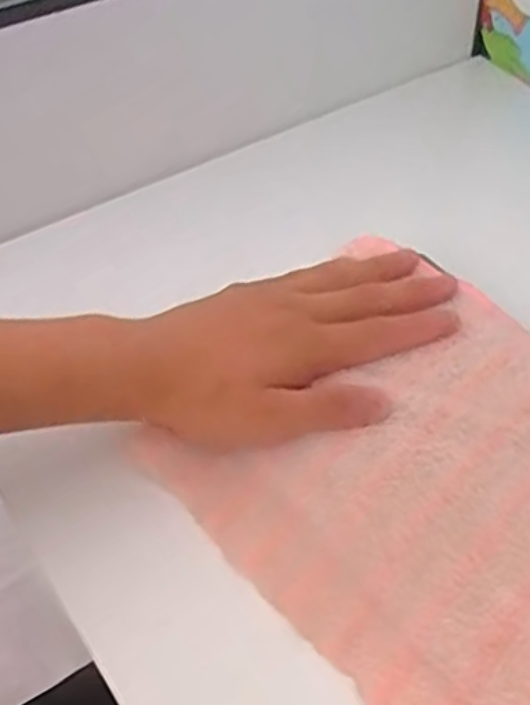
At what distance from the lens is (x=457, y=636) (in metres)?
0.32

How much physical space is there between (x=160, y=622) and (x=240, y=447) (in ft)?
0.30

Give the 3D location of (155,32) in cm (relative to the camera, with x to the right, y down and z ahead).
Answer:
(-6.7, -19.8, 51.6)

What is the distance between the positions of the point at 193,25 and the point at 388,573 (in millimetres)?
370

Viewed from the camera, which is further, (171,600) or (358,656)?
(171,600)

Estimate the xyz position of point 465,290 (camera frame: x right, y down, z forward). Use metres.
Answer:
(0.111, -0.034, 0.430)

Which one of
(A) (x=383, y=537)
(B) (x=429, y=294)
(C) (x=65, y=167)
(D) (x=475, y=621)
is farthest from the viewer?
(C) (x=65, y=167)

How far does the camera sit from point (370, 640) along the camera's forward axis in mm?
329

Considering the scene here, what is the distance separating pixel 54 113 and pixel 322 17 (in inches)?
7.79

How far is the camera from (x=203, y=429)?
0.39 meters

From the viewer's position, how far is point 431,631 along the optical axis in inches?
12.63

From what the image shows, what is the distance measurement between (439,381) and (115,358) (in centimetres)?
16.0

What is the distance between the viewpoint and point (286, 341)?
15.47 inches

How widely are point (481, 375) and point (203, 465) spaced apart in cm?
14.7

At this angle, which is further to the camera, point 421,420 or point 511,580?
point 421,420

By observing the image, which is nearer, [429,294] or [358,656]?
[358,656]

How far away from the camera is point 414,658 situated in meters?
0.32

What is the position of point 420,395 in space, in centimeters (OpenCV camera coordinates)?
(7.8, 2.2, 38.8)

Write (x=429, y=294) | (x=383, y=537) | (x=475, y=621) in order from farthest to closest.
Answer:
(x=429, y=294) > (x=383, y=537) > (x=475, y=621)

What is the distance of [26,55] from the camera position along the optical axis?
481 mm

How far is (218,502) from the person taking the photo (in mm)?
379

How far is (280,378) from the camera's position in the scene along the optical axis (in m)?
0.39

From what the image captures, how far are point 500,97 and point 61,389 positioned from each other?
1.456 feet
